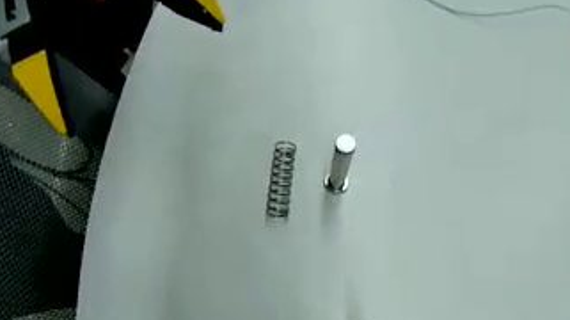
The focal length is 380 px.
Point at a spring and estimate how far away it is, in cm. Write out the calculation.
Position in the image: (279, 198)
Endpoints: (276, 218), (285, 140)
Span in the image = √((285 − 276)² + (218 − 140)²) = 79 px
Actual span ≈ 5.5 cm
Distance = focal length × actual span / span in the image = 380 × 5.5 / 79 = 26.5 cm
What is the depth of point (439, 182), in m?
0.273
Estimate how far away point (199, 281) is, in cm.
23.2
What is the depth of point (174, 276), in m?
0.231
